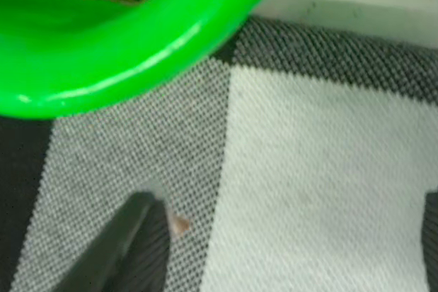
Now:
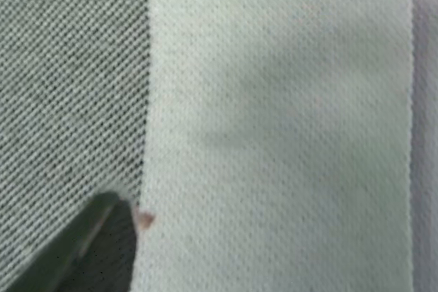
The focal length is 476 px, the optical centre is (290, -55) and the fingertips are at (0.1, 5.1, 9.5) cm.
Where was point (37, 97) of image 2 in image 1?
[126, 169]
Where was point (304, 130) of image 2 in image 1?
[349, 249]
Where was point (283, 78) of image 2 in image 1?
[335, 199]
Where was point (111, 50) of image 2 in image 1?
[192, 141]
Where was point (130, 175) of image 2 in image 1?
[196, 255]
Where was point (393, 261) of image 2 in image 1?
out of view
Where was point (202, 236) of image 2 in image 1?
out of view
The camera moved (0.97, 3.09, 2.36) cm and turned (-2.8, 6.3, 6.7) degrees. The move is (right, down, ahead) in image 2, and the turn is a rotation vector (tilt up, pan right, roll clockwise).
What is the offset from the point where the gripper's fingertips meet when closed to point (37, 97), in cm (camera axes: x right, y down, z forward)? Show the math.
Match in image 1: (126, 169)
Lens distortion: small, but non-square pixels can throw off triangulation
Estimated depth ≈ 14.0 cm
Right of the camera ≈ -7.5 cm
Down from the camera ≈ 4.2 cm
From the fingertips = (right, down, depth) − fingertips = (-7.5, 4.2, 14.0) − (0.1, 5.1, 9.5) = (-7.6, -0.9, 4.5) cm
Between the fingers? no
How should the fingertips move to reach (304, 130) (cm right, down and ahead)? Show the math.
Match in image 1: (349, 249)
Lens distortion: small, but non-square pixels can throw off triangulation
Estimated depth ≈ 12.7 cm
Right of the camera ≈ 0.4 cm
Down from the camera ≈ 4.6 cm
From the fingertips = (right, down, depth) − fingertips = (0.4, 4.6, 12.7) − (0.1, 5.1, 9.5) = (0.3, -0.5, 3.2) cm
Between the fingers? no
